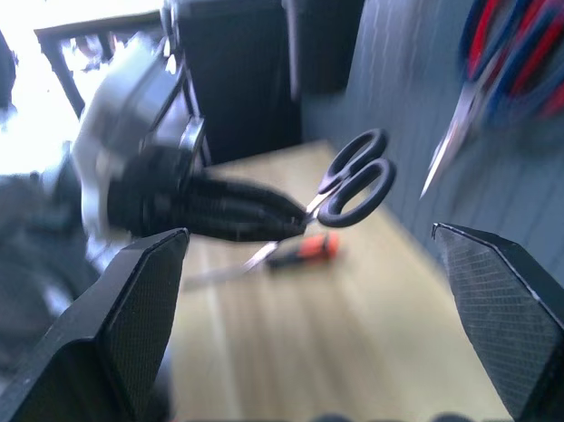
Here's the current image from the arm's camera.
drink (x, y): Not in frame
